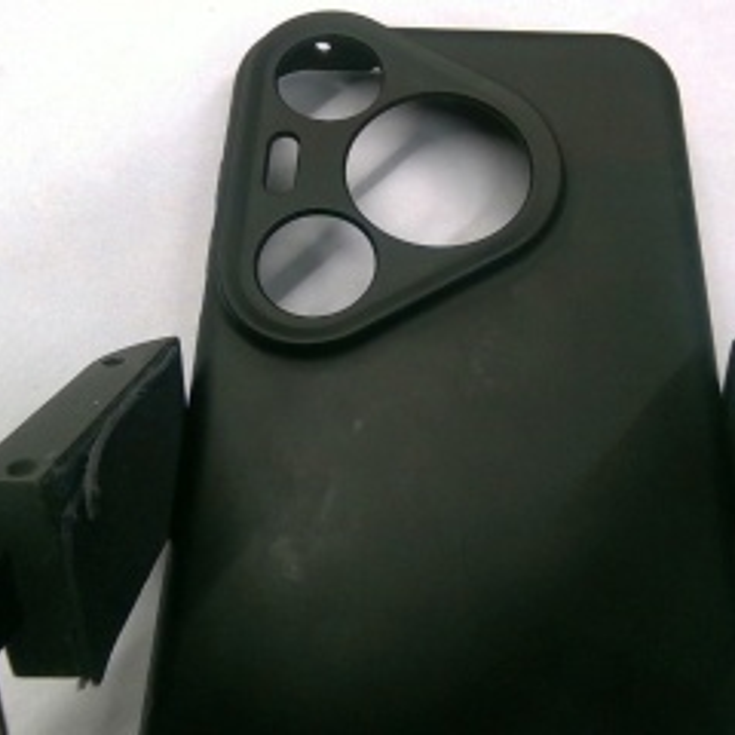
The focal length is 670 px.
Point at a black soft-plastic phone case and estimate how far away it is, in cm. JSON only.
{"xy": [457, 552], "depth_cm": 8.0}
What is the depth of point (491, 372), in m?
0.09
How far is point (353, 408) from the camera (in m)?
0.09
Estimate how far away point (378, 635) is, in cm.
7.7
